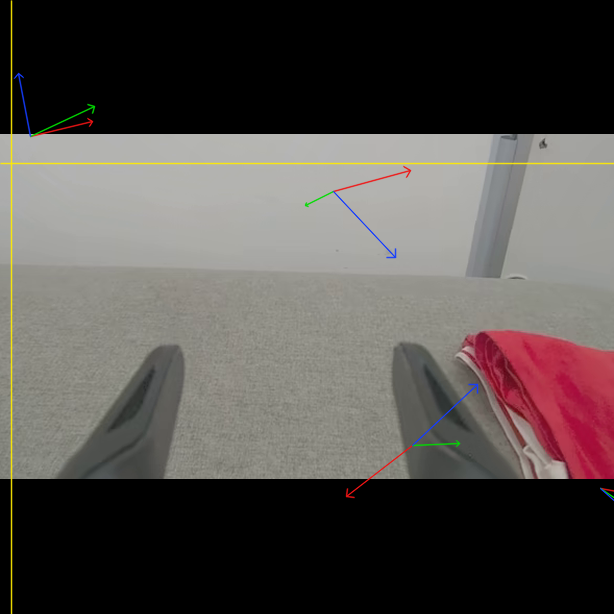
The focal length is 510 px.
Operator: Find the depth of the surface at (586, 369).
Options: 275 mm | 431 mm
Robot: 275 mm
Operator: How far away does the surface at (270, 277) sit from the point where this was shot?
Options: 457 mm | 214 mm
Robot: 457 mm
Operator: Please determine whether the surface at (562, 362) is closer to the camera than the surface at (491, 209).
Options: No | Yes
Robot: Yes
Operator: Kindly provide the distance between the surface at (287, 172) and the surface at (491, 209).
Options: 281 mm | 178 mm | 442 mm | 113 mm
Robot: 281 mm
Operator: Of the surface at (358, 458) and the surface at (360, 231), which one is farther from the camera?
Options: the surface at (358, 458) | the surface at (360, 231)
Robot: the surface at (360, 231)
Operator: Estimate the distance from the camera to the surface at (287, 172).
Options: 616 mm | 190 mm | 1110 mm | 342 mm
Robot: 616 mm
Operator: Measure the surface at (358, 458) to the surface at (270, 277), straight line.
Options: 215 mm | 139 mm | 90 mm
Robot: 215 mm
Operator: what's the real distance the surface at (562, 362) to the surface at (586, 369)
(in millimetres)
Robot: 11 mm
